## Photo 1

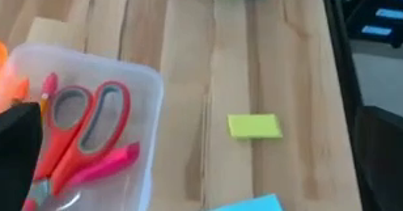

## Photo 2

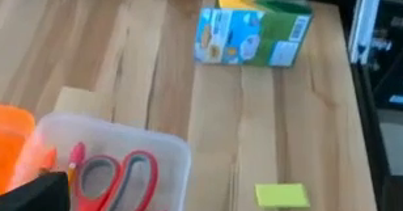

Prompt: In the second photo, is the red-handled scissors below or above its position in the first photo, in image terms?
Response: below

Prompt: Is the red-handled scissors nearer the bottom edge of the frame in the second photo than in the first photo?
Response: yes

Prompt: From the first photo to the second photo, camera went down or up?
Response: up

